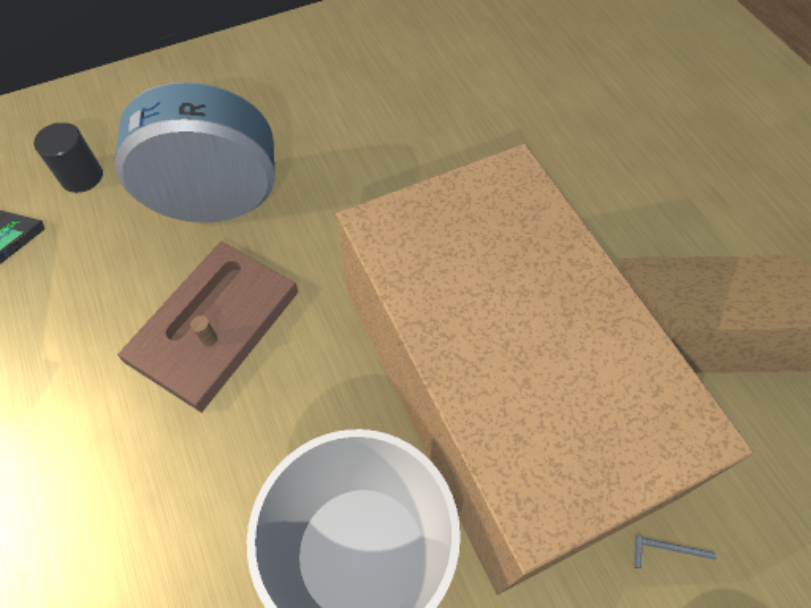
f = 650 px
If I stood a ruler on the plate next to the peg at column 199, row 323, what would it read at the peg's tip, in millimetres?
19

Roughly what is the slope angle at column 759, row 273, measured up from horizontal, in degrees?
35

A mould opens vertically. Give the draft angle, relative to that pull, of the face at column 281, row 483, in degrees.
4

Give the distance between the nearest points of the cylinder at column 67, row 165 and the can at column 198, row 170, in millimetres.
35

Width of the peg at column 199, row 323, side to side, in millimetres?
9

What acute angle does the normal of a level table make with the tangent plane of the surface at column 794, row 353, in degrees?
0

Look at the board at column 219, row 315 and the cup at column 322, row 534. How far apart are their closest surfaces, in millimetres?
74

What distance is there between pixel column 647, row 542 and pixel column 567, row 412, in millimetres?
98

